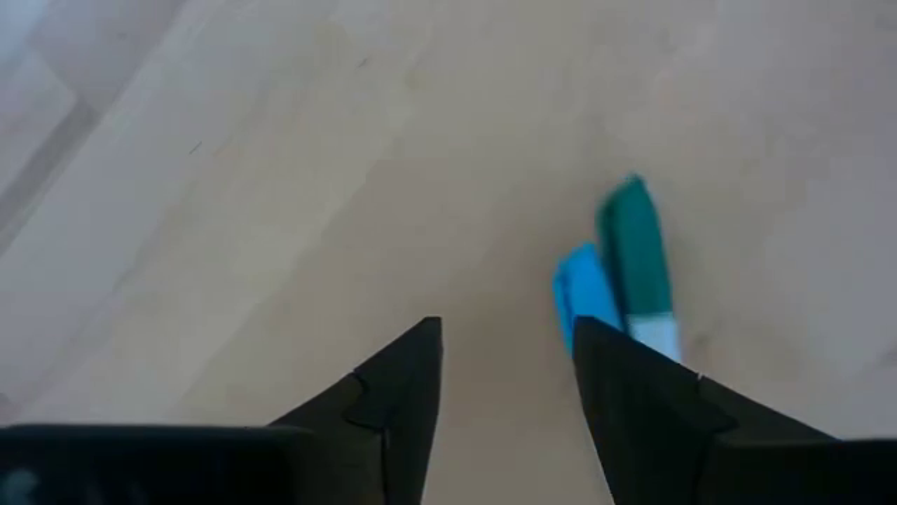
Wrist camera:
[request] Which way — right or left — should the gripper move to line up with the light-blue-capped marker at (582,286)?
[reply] right
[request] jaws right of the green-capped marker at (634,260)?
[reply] No
